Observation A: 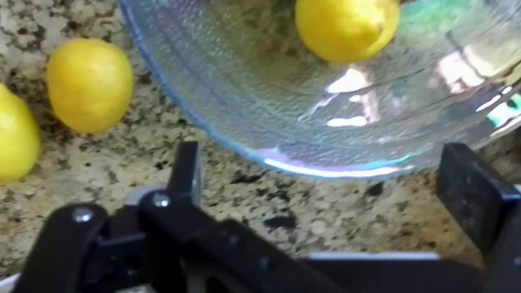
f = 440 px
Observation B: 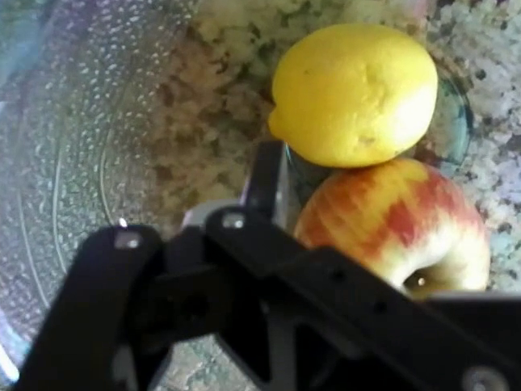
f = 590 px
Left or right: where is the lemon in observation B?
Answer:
right
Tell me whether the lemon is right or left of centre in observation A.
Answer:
left
